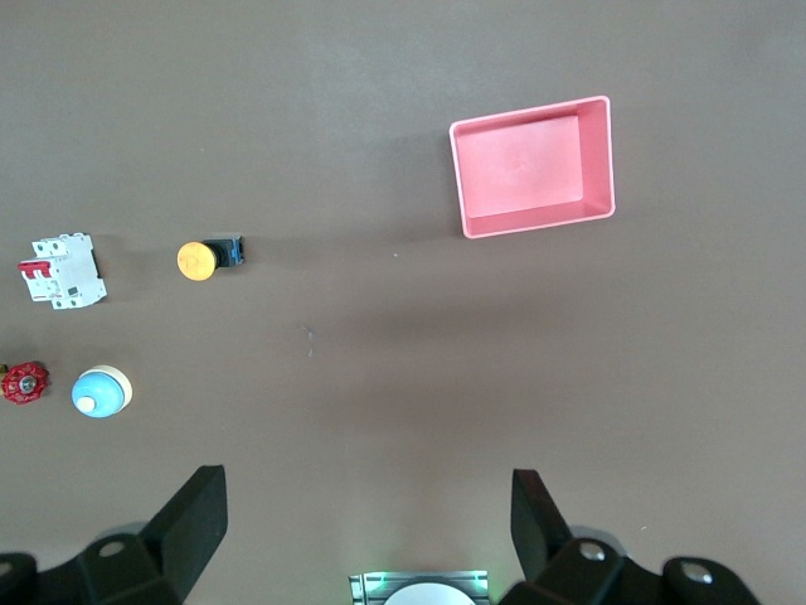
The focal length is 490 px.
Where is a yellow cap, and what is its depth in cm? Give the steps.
Location: (194, 259)
Endpoints: (197, 242), (197, 280)
Size in the image = 280 − 242 = 38 px
True size ≈ 3.8 cm
Distance = focal length × true size / size in the image = 490 × 3.8 / 38 = 49.0 cm
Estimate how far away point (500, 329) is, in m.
0.578
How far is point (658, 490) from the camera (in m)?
0.637
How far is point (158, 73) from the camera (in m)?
0.506
